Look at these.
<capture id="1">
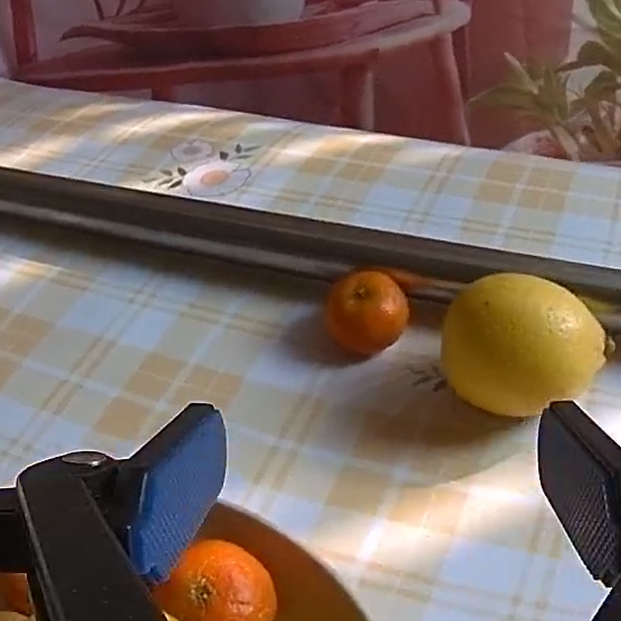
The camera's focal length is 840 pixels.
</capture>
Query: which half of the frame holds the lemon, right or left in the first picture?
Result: Right.
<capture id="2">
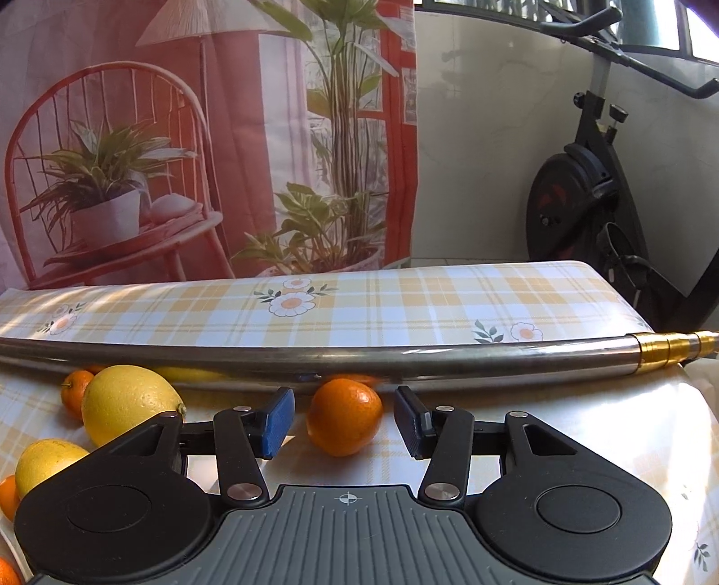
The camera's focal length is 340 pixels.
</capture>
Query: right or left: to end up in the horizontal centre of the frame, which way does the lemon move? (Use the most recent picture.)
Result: Right.
